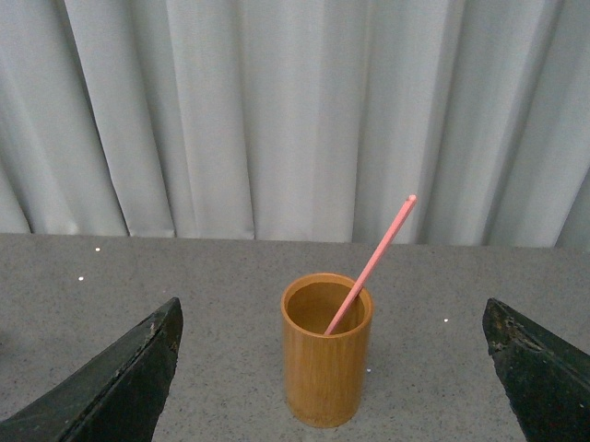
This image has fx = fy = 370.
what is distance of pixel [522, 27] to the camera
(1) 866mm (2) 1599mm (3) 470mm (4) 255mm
3
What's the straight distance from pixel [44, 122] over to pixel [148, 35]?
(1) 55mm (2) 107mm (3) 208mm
3
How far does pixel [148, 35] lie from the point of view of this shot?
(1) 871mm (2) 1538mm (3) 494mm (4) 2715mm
3
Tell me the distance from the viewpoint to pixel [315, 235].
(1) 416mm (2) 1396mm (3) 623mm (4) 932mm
3
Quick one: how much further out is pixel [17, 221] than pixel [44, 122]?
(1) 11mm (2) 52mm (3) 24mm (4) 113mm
4
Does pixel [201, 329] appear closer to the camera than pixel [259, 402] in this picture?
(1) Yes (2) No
2
